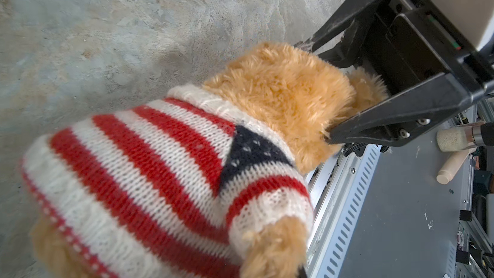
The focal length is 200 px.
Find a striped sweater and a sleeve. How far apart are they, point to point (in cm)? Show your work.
Striped sweater: at (156, 182), depth ≈ 8.1 cm
Sleeve: at (263, 193), depth ≈ 7.9 cm
Gap across the image ≈ 4.4 cm
Depth gap = 8.1 - 7.9 = 0.2 cm
Distance = √(gap across the image² + depth gap²) = √(4.4² + 0.2²) = 4.4 cm
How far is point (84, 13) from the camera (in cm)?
19.1
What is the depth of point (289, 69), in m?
0.12
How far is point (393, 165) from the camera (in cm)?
43.8
